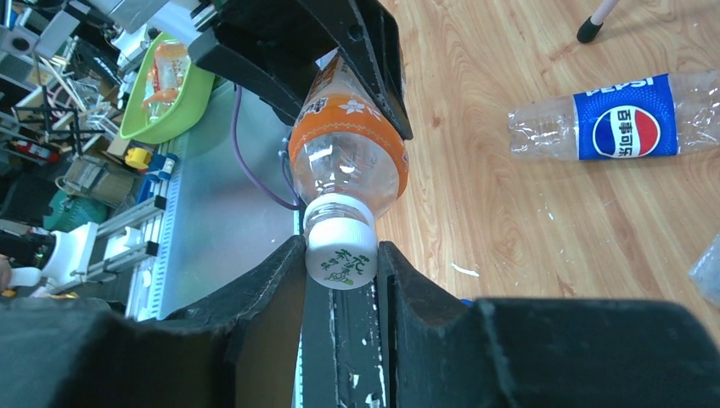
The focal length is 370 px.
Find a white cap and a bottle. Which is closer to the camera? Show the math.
White cap: at (340, 255), depth ~ 13.7 cm
Bottle: at (651, 116), depth ~ 32.9 cm
Comparison: 13.7 < 32.9
Answer: white cap
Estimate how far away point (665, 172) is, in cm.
33.8
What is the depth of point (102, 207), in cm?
281.7
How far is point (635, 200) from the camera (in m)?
0.343
